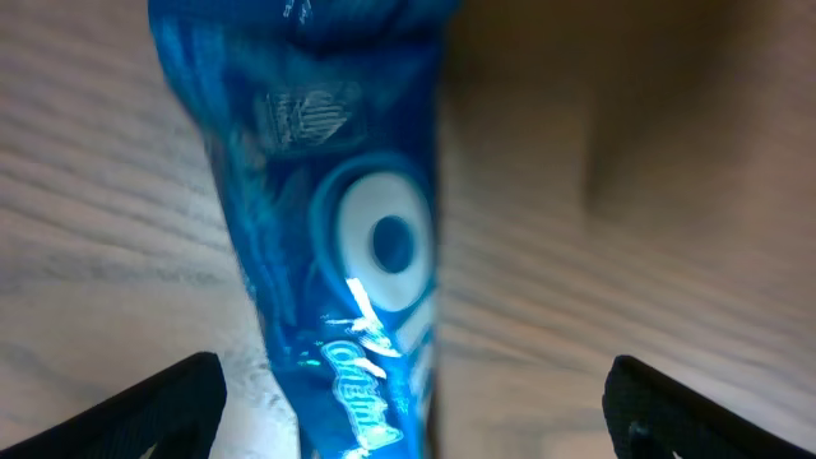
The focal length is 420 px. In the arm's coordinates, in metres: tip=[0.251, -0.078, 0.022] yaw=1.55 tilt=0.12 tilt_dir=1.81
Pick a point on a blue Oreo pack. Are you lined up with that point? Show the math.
Blue Oreo pack: at (301, 75)
Spot straight below the gripper: (406, 376)
Offset right in the picture: about -0.018 m
Offset up in the picture: about 0.065 m
Picture right, in the arm's axes = (cos(yaw), sin(yaw)) = (cos(1.55), sin(1.55)) = (0.021, 1.000)
Picture up, in the arm's axes = (-sin(yaw), cos(yaw)) = (-1.000, 0.021)
Move = offset right * picture right + offset up * picture up = -0.018 * (0.021, 1.000) + 0.065 * (-1.000, 0.021) = (-0.065, -0.017) m
New position = tip + move = (0.251, -0.078) + (-0.065, -0.017) = (0.186, -0.095) m
Length of the move = sqrt((-0.065)^2 + (-0.017)^2) = 0.067 m
Lined up (within 0.02 m)? 0.067 >= 0.02, so no
